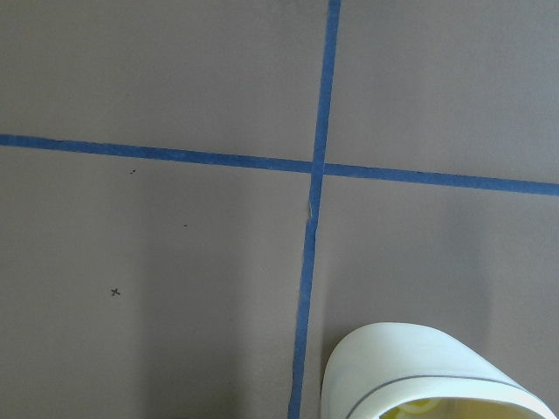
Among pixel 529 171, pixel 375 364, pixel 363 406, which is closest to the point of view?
pixel 363 406

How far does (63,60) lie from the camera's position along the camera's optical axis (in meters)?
0.35

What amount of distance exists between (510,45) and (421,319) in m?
0.25

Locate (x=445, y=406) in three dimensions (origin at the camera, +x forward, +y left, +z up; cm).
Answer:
(35.0, -14.3, -17.2)

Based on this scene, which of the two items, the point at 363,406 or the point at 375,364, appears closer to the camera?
the point at 363,406

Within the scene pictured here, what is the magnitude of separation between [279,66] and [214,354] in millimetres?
258

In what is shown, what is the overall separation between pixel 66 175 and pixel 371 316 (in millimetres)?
293

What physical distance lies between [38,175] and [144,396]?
0.710ft

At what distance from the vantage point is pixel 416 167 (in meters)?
0.35

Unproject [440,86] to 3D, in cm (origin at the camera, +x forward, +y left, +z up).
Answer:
(34.4, -13.6, 10.3)

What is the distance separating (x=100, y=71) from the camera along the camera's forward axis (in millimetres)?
350

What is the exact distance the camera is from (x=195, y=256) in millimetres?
354

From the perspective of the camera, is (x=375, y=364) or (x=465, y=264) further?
(x=465, y=264)

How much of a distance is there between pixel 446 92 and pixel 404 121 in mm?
43

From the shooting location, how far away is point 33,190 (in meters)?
0.35

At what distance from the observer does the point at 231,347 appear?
0.36 meters

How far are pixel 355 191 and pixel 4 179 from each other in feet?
1.01

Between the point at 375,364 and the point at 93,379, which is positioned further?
the point at 93,379

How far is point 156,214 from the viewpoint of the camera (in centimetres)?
35.3

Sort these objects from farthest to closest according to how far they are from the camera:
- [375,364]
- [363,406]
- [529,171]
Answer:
[529,171]
[375,364]
[363,406]

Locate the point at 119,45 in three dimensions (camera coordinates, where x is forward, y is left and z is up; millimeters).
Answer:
(349, 140, 141)

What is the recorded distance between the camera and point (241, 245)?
13.87 inches

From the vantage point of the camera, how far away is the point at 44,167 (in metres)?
0.35
